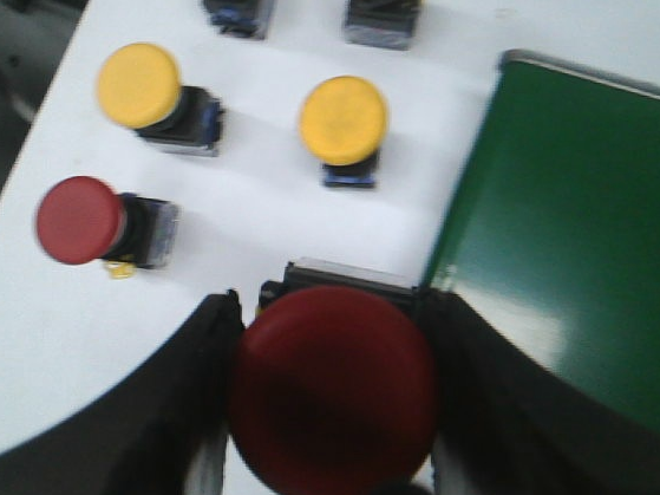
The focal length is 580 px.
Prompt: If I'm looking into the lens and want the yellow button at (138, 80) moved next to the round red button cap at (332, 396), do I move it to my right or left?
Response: left

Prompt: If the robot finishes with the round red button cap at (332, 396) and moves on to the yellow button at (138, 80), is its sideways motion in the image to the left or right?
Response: left

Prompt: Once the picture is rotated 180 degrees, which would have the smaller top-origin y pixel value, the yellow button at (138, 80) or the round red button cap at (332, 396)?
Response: the round red button cap

